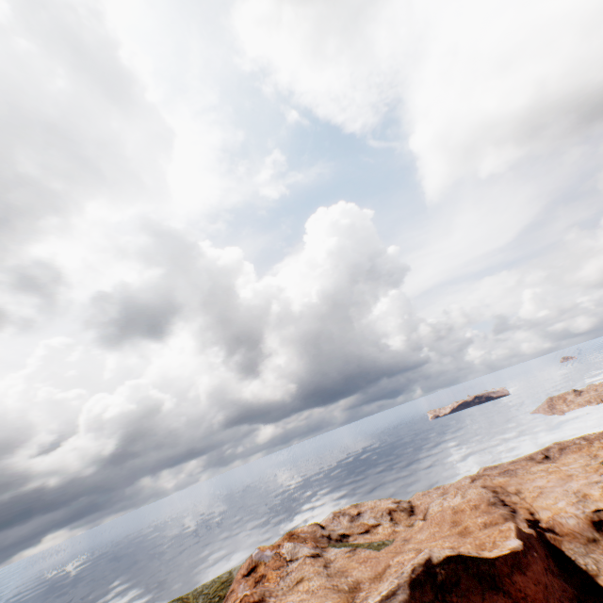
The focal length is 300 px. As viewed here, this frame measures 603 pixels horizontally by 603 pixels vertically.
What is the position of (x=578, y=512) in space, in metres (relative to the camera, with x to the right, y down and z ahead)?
(25.47, 19.39, 27.77)

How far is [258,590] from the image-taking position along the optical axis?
18.1 m

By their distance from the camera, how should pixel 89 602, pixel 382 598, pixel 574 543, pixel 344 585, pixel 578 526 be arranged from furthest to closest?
pixel 89 602 → pixel 578 526 → pixel 574 543 → pixel 344 585 → pixel 382 598

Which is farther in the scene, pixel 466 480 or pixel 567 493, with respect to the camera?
pixel 466 480

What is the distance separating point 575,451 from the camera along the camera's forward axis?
155 feet

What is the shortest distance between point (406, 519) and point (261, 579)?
2240 cm

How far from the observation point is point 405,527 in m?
34.4

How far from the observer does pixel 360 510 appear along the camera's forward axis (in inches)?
1529

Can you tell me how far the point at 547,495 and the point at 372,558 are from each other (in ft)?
76.9

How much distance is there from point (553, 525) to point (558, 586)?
1154 centimetres

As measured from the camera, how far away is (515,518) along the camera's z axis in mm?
26594

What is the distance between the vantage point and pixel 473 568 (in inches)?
602

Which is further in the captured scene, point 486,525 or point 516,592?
point 486,525

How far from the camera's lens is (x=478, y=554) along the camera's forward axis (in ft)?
53.9

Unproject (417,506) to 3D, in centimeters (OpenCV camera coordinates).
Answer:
(1514, 2666, 3922)

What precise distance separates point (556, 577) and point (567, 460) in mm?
35412

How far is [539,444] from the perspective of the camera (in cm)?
7875

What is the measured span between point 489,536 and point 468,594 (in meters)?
7.78

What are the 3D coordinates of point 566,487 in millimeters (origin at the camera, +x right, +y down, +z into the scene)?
(28837, 20232, 32781)

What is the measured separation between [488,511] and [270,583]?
2222 centimetres

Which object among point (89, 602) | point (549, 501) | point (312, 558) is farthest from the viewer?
point (89, 602)

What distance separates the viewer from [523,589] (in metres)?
15.4

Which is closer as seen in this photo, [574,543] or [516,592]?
[516,592]
